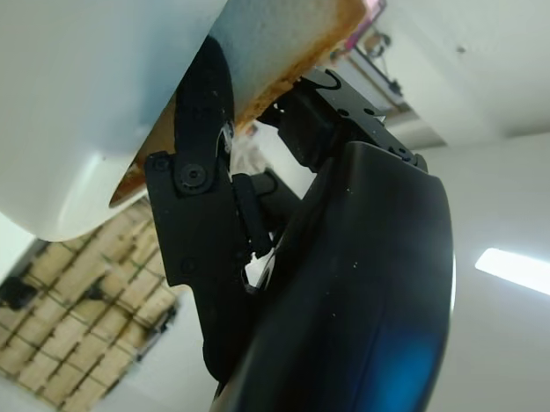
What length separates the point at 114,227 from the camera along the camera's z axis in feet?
8.957

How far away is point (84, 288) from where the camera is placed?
9.679ft

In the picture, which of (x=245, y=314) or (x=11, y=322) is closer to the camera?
(x=245, y=314)

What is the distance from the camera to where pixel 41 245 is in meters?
2.775

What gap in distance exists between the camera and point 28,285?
2.811 meters

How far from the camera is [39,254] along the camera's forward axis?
2803 mm

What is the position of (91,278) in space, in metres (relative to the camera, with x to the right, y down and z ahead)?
(-2.088, 0.830, 2.920)

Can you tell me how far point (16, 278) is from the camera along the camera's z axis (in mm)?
2765

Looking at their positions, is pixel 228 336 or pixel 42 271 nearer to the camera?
pixel 228 336

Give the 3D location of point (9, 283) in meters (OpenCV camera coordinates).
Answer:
(-2.883, 0.842, 2.702)

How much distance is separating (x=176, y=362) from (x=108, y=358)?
810mm

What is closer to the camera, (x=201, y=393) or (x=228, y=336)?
(x=228, y=336)

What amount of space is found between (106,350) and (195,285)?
4050 millimetres

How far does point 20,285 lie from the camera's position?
2.754 meters

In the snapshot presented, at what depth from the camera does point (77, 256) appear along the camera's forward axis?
9.283 feet

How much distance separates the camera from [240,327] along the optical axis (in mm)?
68

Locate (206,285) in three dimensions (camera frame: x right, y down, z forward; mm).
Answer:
(-18, 21, 69)

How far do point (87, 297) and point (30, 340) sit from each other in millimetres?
917

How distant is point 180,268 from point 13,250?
0.567 m

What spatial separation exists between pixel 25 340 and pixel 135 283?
1559mm

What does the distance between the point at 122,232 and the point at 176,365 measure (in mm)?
1812
